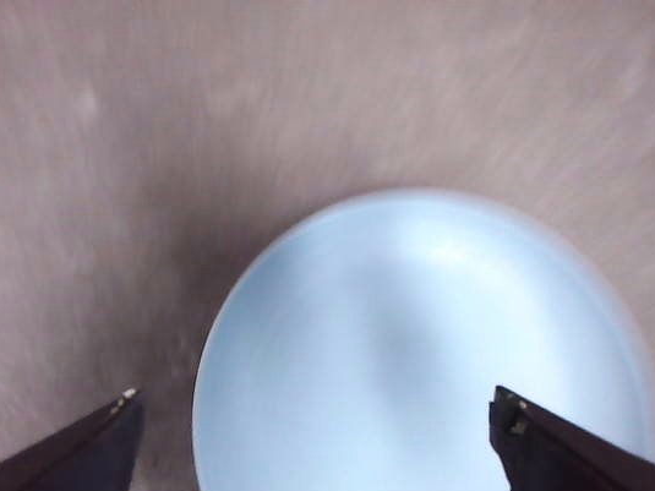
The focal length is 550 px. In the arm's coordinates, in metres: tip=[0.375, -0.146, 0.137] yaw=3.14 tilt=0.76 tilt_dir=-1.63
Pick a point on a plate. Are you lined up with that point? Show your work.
Plate: pixel (361, 345)
Spot straight below the gripper: (305, 462)
Offset right in the image ≈ 0.026 m
Offset up in the image ≈ 0.051 m
Image right, in the arm's axes = (cos(yaw), sin(yaw)) = (cos(3.14), sin(3.14)) = (-1.000, 0.002)
Image up, in the arm's axes = (-sin(yaw), cos(yaw)) = (-0.002, -1.000)
Move = offset right · image right + offset up · image up = 0.026 · (-1.000, 0.002) + 0.051 · (-0.002, -1.000) = (-0.026, -0.051) m
Target = tip + move = (0.375, -0.146) + (-0.026, -0.051) = (0.349, -0.197) m
Distance to move = √((-0.026)² + (-0.051)²) = 0.057 m
Lined up (within 0.02 m)? 0.057 ≥ 0.02, so no
